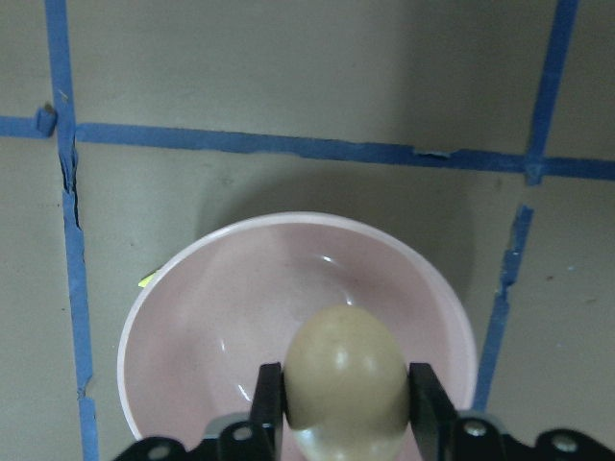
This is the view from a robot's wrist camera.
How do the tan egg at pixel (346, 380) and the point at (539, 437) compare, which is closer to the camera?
the point at (539, 437)
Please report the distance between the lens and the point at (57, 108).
around 0.241 m
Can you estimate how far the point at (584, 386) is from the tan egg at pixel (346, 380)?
around 0.232 m
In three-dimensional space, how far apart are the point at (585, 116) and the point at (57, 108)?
around 0.286 m
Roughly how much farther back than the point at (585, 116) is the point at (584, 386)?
around 0.047 m
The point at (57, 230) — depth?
around 0.260 m
